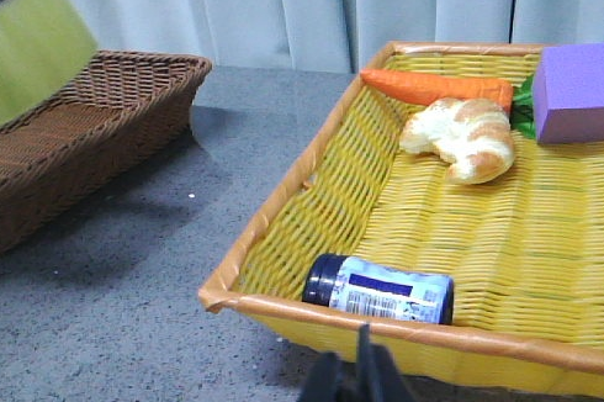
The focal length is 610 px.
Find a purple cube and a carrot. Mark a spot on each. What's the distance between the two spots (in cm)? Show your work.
Purple cube: at (581, 99), depth ≈ 48.2 cm
Carrot: at (411, 86), depth ≈ 52.9 cm
Difference across the image ≈ 13.0 cm
Depth difference = 52.9 - 48.2 = 4.7 cm
Straight-line distance = √(difference across the image² + depth difference²) = √(13.0² + 4.7²) = 13.8 cm
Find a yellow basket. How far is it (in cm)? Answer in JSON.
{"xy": [545, 244], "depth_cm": 42.3}
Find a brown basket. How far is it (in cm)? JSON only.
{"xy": [24, 170], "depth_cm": 43.9}
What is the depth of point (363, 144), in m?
0.504
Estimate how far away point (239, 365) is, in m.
0.356
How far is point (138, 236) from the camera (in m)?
0.481
